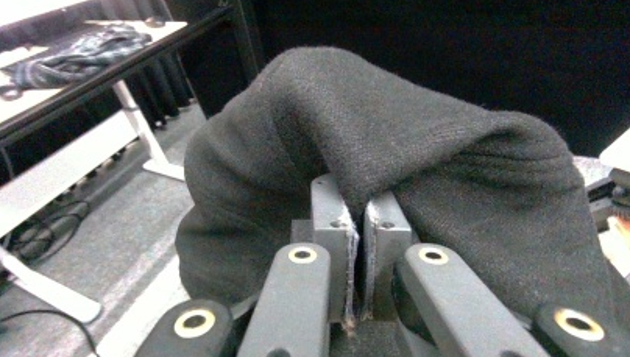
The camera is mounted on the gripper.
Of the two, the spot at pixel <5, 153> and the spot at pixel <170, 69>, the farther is the spot at pixel <170, 69>.
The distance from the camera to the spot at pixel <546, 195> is 0.1 m.
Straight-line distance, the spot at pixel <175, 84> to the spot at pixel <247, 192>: 2.4 m.
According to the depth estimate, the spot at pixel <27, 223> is 1.7 m from the camera.
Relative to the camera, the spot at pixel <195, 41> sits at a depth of 1.3 m.
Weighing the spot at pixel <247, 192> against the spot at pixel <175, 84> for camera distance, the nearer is the spot at pixel <247, 192>.
